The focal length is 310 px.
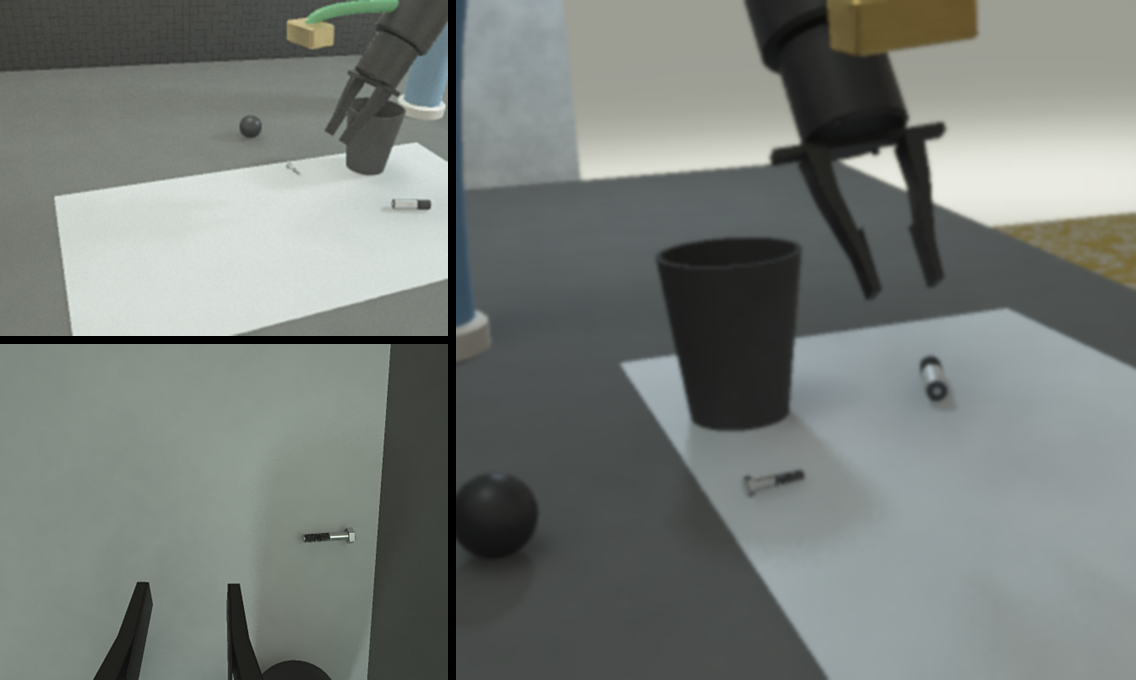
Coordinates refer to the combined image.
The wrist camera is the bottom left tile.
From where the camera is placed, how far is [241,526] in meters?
0.216

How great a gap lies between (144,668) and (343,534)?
16.9cm

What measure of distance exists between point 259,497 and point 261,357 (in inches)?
3.62

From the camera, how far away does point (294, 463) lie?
0.210m

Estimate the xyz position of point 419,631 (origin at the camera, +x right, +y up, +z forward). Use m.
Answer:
(0.133, -0.081, 0.221)

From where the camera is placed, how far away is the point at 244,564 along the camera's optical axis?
0.219m

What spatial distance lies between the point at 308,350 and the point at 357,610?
17.6 centimetres

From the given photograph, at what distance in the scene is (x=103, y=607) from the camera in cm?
22.6

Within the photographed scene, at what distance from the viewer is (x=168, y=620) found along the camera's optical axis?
225 mm

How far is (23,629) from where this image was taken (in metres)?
0.230

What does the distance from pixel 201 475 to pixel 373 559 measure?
12.9 cm

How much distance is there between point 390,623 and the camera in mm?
221

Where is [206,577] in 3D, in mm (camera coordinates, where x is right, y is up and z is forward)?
(-12, -46, 221)

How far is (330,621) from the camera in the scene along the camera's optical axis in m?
0.221

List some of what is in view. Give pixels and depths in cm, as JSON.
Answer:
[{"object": "bolt", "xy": [331, 536], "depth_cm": 20.7}]
